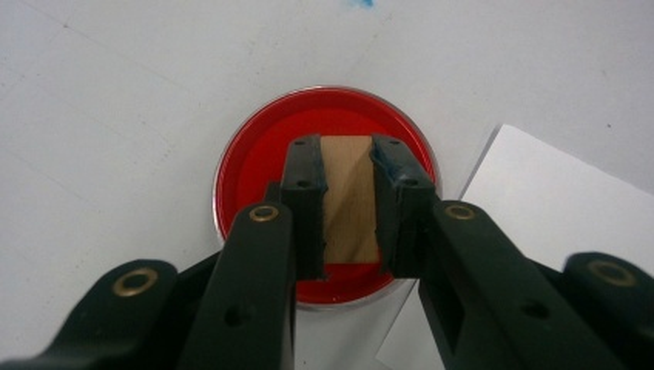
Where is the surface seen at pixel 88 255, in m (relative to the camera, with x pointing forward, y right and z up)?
(0.130, -0.094, -0.027)

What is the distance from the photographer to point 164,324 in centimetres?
5.3

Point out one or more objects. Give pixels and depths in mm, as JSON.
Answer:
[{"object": "wooden block", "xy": [349, 202], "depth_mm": 91}, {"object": "red ink dish", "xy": [252, 165], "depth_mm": 119}]

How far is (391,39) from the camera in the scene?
142 mm

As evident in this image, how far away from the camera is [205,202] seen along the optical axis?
0.132 m

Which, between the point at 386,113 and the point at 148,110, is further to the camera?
the point at 148,110

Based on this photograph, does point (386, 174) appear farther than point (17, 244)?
No

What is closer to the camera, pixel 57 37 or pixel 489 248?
pixel 489 248

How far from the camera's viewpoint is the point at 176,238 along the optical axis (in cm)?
12.9

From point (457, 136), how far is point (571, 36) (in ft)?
0.215

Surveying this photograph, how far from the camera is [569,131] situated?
0.128m

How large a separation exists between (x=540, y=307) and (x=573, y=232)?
89mm

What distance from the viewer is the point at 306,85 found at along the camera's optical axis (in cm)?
14.0

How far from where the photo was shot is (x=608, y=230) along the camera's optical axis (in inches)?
4.67

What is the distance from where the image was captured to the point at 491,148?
0.128 m

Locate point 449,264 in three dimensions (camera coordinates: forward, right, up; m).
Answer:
(0.064, 0.023, -0.015)

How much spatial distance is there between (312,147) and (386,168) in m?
0.021

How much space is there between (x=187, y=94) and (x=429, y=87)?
0.334 ft
